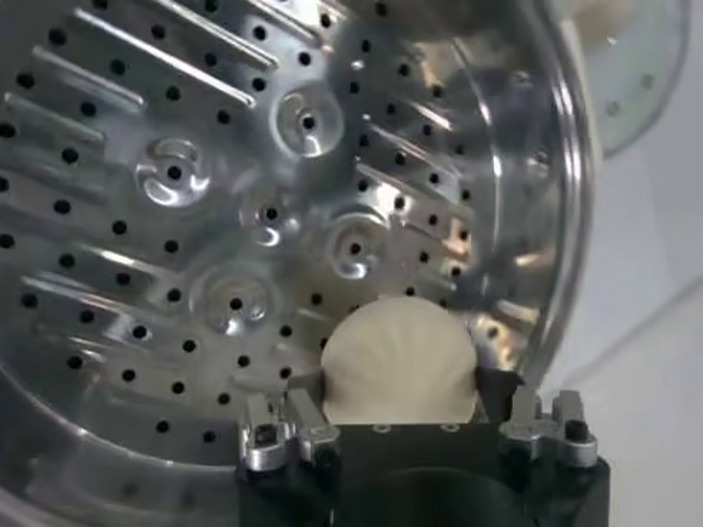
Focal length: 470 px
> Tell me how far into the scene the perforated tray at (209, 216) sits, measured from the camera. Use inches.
Around 9.6 in.
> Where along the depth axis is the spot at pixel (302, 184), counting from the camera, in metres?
Somewhere near 0.254 m.
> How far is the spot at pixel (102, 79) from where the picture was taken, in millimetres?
Looks like 219 mm.
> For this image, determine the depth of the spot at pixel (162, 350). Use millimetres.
Maybe 247 mm.
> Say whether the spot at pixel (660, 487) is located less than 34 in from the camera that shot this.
Yep
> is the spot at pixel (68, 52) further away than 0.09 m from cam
Yep
